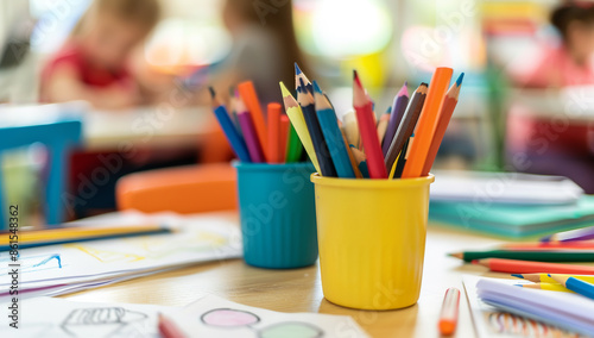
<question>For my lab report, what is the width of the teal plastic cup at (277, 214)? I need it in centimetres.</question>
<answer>9.1 cm</answer>
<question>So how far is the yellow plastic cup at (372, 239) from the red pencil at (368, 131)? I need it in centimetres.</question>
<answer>7.9 cm</answer>
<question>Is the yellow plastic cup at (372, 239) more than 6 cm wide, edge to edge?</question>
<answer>yep</answer>
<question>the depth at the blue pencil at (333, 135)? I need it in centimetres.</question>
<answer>61.6 cm</answer>
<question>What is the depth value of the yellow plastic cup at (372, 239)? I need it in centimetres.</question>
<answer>61.9 cm</answer>
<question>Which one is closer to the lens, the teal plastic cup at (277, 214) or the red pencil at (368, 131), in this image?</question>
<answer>the red pencil</answer>
